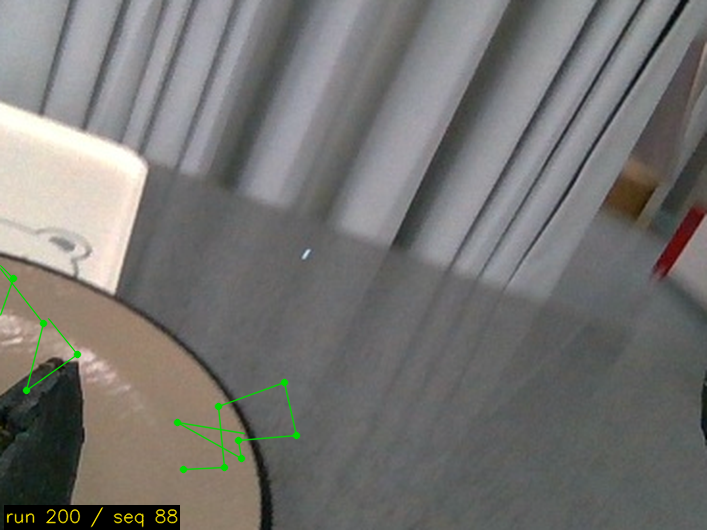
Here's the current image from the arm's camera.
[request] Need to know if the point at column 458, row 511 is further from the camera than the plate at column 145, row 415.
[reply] Yes
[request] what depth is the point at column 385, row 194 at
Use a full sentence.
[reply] Along the camera's viewing axis, the point at column 385, row 194 is 68.9 centimeters out.
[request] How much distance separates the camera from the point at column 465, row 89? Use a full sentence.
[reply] The distance from the camera to the point at column 465, row 89 is 66.1 centimeters.
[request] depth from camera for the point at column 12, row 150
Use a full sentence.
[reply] The z-distance from the camera to the point at column 12, row 150 is 55.3 centimeters.
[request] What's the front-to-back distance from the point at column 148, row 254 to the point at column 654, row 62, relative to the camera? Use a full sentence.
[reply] From the viewpoint, the point at column 654, row 62 is farther than the point at column 148, row 254 by approximately 15.7 centimeters.
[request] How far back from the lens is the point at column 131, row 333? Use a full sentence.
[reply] From the lens, the point at column 131, row 333 is about 32.5 centimeters away.
